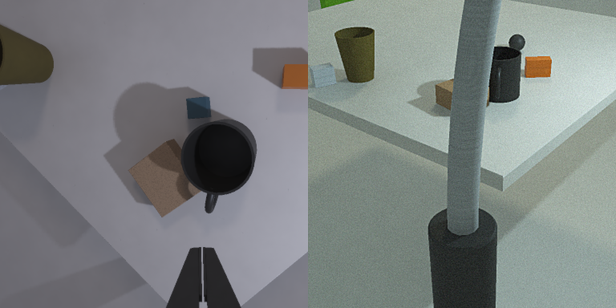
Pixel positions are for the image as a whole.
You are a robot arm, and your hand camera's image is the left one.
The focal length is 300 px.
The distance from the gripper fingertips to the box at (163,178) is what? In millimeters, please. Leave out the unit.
280
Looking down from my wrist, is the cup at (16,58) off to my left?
yep
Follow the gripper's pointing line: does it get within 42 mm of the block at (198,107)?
yep
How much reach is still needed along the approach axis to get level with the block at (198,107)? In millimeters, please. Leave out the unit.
285
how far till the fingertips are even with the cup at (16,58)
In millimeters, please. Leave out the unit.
298
